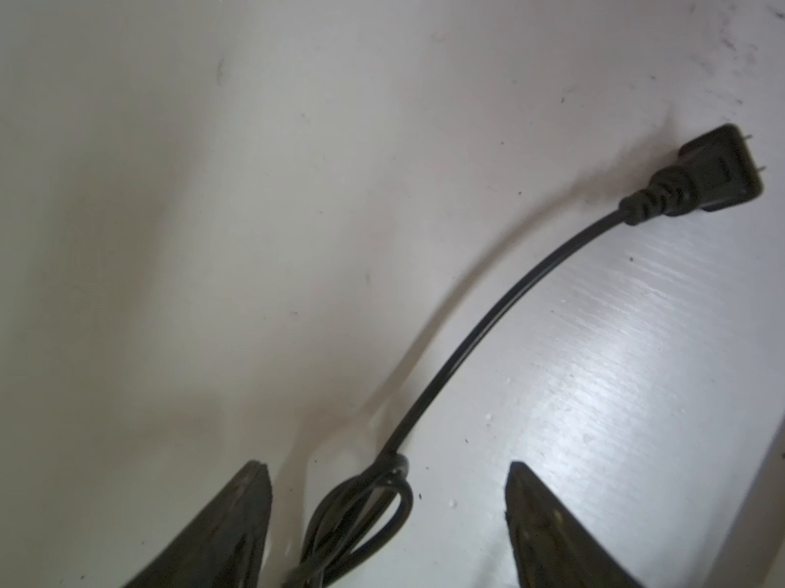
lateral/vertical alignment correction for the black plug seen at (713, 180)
The offset is 11.8 centimetres right and 6.8 centimetres up.

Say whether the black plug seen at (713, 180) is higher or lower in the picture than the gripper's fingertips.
The black plug seen at (713, 180) is higher in the picture.

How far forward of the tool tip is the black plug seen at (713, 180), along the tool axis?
6.1 centimetres along the approach axis.

